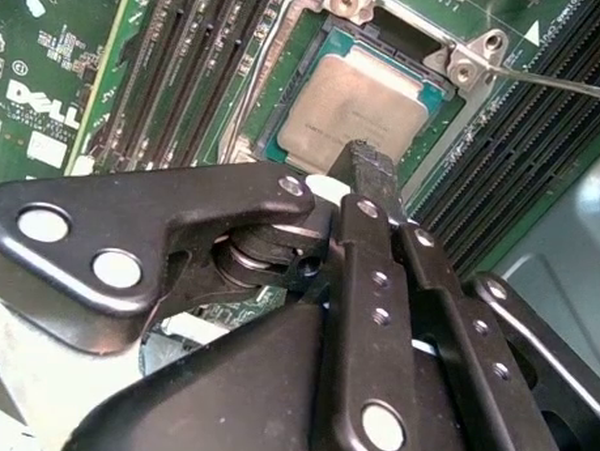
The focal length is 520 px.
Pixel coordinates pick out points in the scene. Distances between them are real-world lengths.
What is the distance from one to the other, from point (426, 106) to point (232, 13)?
0.072 metres

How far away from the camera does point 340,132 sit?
7.13 inches

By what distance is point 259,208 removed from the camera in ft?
0.333

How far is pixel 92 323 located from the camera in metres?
0.066

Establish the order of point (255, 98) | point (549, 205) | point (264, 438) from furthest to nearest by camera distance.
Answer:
1. point (549, 205)
2. point (255, 98)
3. point (264, 438)

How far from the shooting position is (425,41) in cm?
16.8

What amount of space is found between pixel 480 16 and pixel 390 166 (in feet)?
0.193

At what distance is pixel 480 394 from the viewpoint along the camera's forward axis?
0.255ft

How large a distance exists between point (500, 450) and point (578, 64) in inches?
5.78

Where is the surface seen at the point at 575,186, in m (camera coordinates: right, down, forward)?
(0.109, -0.015, 0.199)

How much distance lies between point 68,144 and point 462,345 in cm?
16.8

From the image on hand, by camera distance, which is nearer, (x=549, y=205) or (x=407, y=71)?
(x=407, y=71)

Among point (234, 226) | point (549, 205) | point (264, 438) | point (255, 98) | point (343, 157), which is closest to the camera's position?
point (264, 438)

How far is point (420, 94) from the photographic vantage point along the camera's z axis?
174 mm

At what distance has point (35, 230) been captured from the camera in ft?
0.226

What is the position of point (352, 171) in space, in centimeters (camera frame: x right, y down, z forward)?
(1.5, -1.5, 14.5)

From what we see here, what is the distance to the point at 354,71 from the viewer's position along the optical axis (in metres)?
0.169

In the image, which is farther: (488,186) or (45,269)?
(488,186)

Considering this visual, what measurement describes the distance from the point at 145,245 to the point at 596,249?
165mm

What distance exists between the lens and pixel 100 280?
0.067 meters

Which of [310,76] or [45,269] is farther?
[310,76]

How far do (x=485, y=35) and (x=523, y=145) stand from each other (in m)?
0.045

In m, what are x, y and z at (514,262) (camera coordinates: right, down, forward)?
(0.090, 0.015, 0.215)
